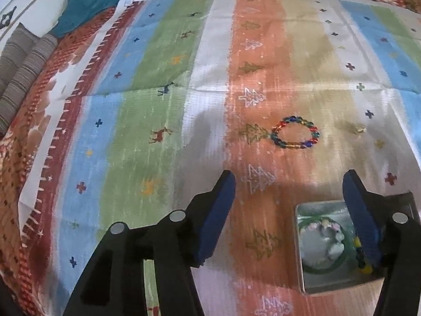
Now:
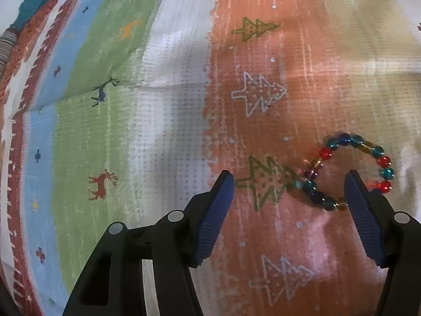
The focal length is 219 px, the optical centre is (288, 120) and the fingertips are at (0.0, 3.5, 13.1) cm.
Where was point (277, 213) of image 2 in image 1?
[258, 146]
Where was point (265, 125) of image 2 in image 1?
[254, 111]
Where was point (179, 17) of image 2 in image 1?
[210, 57]
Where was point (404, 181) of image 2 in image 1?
[326, 140]
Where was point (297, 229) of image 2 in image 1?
[267, 154]
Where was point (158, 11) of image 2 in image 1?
[197, 52]
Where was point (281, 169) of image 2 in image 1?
[261, 129]
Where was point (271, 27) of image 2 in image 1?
[260, 67]
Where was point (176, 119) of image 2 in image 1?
[210, 105]
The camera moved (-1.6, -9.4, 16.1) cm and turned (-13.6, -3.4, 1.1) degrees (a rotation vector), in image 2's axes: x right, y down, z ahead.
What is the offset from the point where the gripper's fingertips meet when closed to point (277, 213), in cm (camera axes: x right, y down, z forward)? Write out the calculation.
In image 1: (258, 146)
Lens distortion: small
Without the rotation = (258, 146) rotated by (13.6, 3.4, -1.1) degrees = (271, 94)
Shift in y = 94 − 213 = -119 px
Pixels from centre = 94 − 120 = -26 px
Depth = (focal length × move down − pixels from centre × move ahead) / shift = (219 × (-9.4) − (-26) × 16.1) / (-119) = (-2058.6 − (-418.6)) / (-119) = -1640 / (-119) = 13.8 cm
Right of the camera ≈ -0.7 cm
Down from the camera ≈ 6.3 cm
From the fingertips = (right, down, depth) − fingertips = (-0.7, 6.3, 13.8) − (0.0, 3.5, 13.1) = (-0.7, 2.8, 0.7) cm
Would closing now pinch that exact spot? no
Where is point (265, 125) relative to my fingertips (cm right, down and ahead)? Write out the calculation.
In image 1: (254, 111)
Lens distortion: small
Without the rotation = (254, 111) rotated by (13.6, 3.4, -1.1) degrees = (266, 58)
Shift in y = 58 − 125 = -67 px
Pixels from centre = 58 − 120 = -62 px
Depth = (focal length × move down − pixels from centre × move ahead) / shift = (219 × (-9.4) − (-62) × 16.1) / (-67) = (-2058.6 − (-998.2)) / (-67) = -1060.4 / (-67) = 15.8 cm
Right of the camera = (x − centre x) × depth / focal length = (265 − 288) × 15.8 / 219 = -1.7 cm
Down from the camera = (y − centre y) × depth / focal length = (125 − 120) × 15.8 / 219 = 0.4 cm
From the fingertips = (right, down, depth) − fingertips = (-1.7, 0.4, 15.8) − (0.0, 3.5, 13.1) = (-1.7, -3.1, 2.7) cm
Would closing now pinch that exact spot? no
